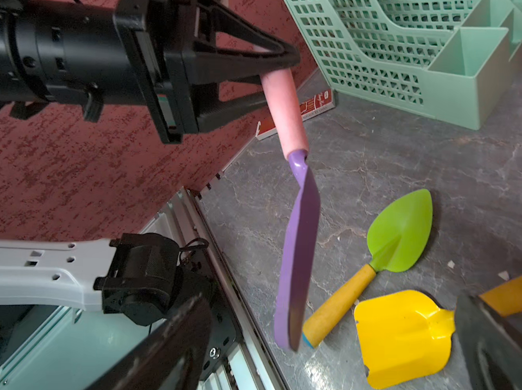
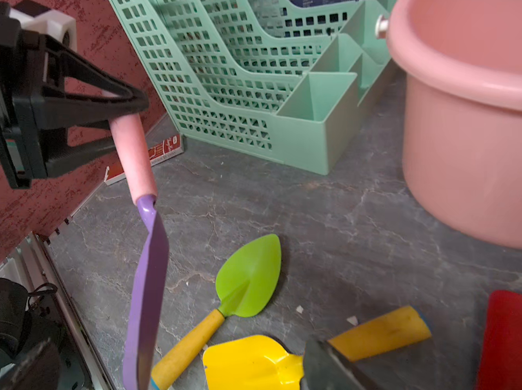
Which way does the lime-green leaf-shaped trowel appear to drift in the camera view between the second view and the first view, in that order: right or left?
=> right
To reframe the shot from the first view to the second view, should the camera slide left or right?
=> right
